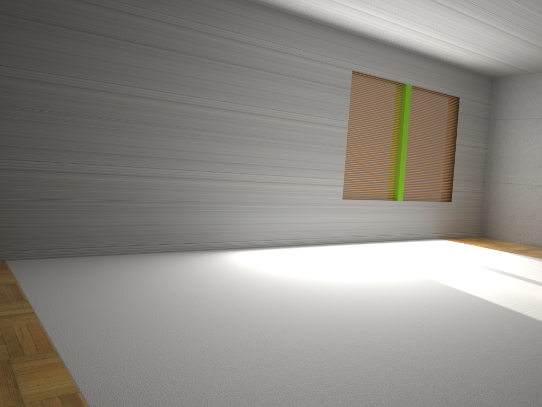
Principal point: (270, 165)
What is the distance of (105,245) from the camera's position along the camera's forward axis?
4.99 metres

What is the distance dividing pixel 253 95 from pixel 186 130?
1047 millimetres

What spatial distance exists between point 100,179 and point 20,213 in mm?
811

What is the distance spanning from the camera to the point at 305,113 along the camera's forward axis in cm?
651

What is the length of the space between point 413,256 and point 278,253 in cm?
192

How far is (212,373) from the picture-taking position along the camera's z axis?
2.44 m

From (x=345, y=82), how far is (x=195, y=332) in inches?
190

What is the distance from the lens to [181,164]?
546 centimetres

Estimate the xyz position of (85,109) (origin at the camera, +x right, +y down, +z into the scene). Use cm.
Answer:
(-191, -58, 481)

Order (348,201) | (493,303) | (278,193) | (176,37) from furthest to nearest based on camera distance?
(348,201) → (278,193) → (176,37) → (493,303)

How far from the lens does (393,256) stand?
630 cm

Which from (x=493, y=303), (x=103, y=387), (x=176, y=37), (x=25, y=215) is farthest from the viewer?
(x=176, y=37)

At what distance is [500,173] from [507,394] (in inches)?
291

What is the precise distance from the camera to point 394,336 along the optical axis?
3193mm

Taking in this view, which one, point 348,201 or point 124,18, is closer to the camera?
point 124,18

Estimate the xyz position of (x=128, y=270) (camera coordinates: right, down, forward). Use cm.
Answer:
(-135, 99, 444)

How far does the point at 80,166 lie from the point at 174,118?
116 centimetres

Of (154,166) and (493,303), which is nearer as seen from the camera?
(493,303)

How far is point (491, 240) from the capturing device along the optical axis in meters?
8.79

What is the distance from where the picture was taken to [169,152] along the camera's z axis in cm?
537

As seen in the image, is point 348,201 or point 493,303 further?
point 348,201

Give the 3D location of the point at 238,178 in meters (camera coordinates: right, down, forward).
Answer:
(-0.41, 0.16, 5.92)

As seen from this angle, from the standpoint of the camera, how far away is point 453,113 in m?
8.92
